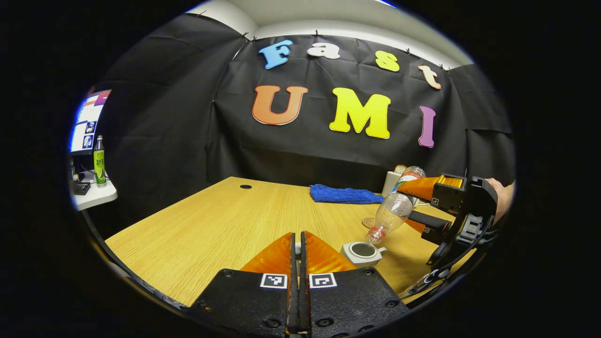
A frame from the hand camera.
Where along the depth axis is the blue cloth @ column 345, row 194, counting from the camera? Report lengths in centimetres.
62.7

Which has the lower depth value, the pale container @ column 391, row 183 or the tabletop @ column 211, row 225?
tabletop

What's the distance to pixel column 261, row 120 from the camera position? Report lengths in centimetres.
77.9

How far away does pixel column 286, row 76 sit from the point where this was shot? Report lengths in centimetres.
76.8

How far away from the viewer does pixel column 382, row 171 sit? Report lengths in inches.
29.4

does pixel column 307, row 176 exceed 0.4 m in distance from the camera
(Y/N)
Y.

